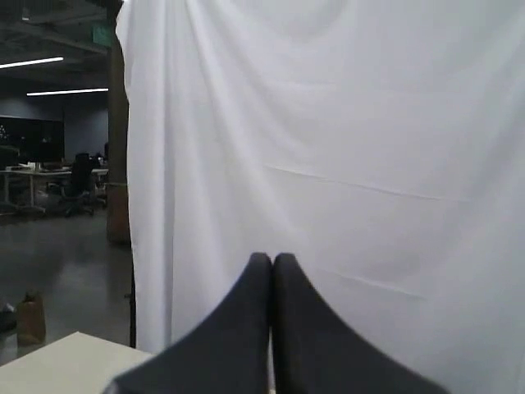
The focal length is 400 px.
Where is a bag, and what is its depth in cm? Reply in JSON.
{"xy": [29, 309], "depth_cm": 247.5}
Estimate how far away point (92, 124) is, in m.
5.48
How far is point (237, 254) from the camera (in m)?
0.91
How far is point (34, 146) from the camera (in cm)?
539.7
